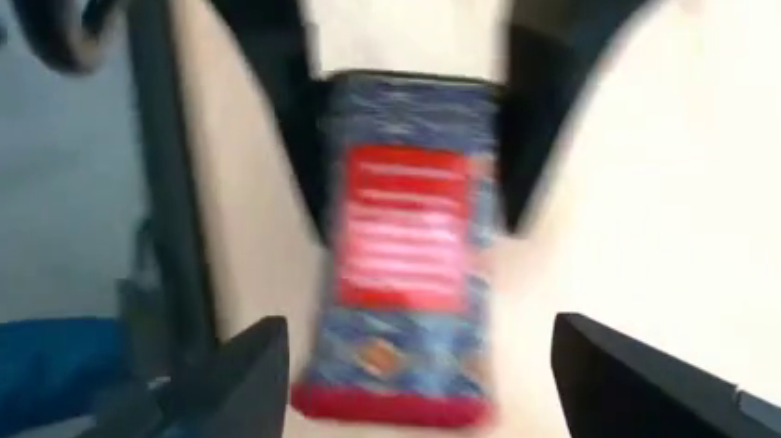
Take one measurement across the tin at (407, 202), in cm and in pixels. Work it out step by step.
Physical span ~ 8.0 cm
Edges: (390, 423), (417, 75)
Span in pixels = sqrt((417 - 390)**2 + (423 - 75)**2) = 349 px
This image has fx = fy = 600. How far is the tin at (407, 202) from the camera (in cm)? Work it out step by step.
Distance = focal length * physical span / span in pixels = 600 * 8.0 / 349 = 13.8 cm
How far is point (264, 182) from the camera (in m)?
0.272
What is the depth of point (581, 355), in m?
0.093
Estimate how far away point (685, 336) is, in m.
0.229
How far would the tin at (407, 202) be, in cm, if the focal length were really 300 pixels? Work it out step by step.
Distance = focal length * physical span / span in pixels = 300 * 8.0 / 349 = 6.9 cm
